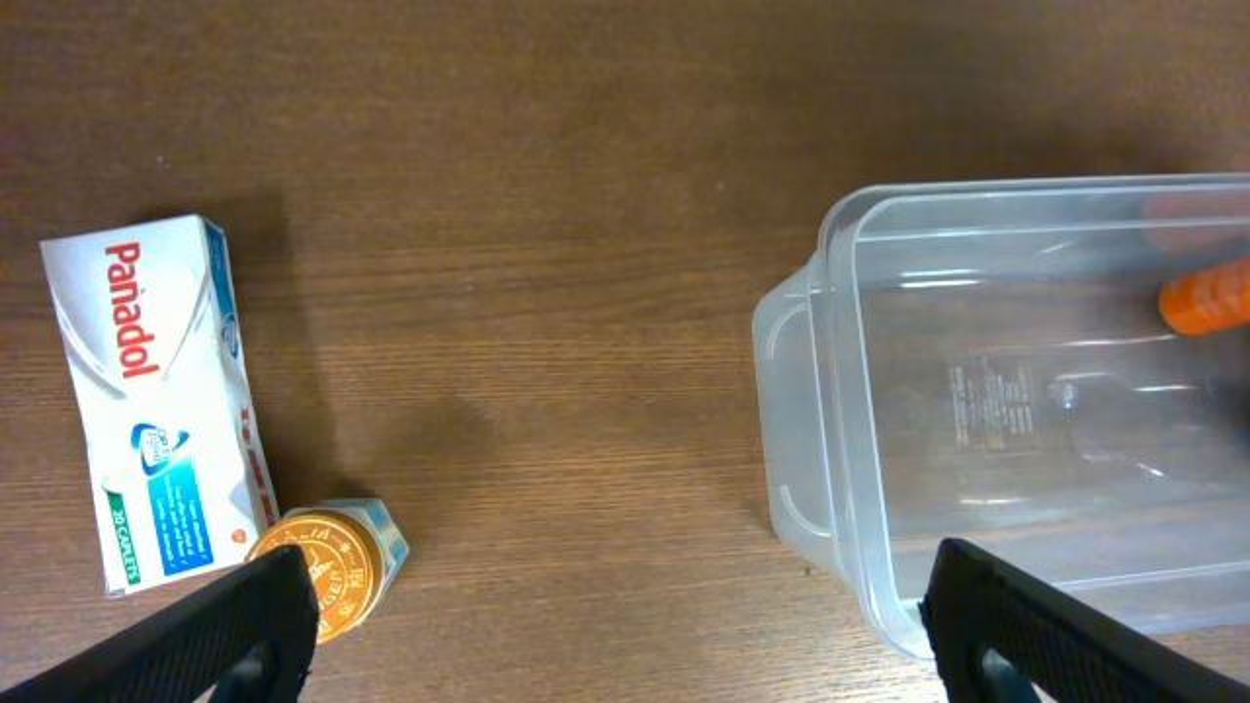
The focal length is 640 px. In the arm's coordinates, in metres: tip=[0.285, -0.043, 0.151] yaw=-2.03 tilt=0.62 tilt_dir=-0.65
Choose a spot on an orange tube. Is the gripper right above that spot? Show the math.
Orange tube: at (1204, 301)
Going straight down, the gripper lands at: (570, 497)
Offset right in the image: about 0.275 m
Offset up in the image: about 0.086 m
Image right, in the arm's axes = (cos(yaw), sin(yaw)) = (cos(-2.03), sin(-2.03)) = (-0.443, -0.896)
Image up, in the arm's axes = (-sin(yaw), cos(yaw)) = (0.896, -0.443)
Move = offset right * image right + offset up * image up = 0.275 * (-0.443, -0.896) + 0.086 * (0.896, -0.443) = (-0.045, -0.284) m
Goal = tip + move = (0.285, -0.043) + (-0.045, -0.284) = (0.240, -0.327) m
Length of the move = sqrt((-0.045)^2 + (-0.284)^2) = 0.288 m
Lined up (within 0.02 m)? 0.288 >= 0.02, so no
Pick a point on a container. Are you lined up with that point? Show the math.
Container: at (344, 534)
Going straight down, the gripper lands at: (570, 497)
Offset right in the image: about -0.069 m
Offset up in the image: about -0.006 m
Image right, in the arm's axes = (cos(yaw), sin(yaw)) = (cos(-2.03), sin(-2.03)) = (-0.443, -0.896)
Image up, in the arm's axes = (-sin(yaw), cos(yaw)) = (0.896, -0.443)
Move = offset right * image right + offset up * image up = -0.069 * (-0.443, -0.896) + (-0.006) * (0.896, -0.443) = (0.025, 0.064) m
Goal = tip + move = (0.285, -0.043) + (0.025, 0.064) = (0.310, 0.021) m
Length of the move = sqrt(0.025^2 + 0.064^2) = 0.069 m
Lined up (within 0.02 m)? 0.069 >= 0.02, so no
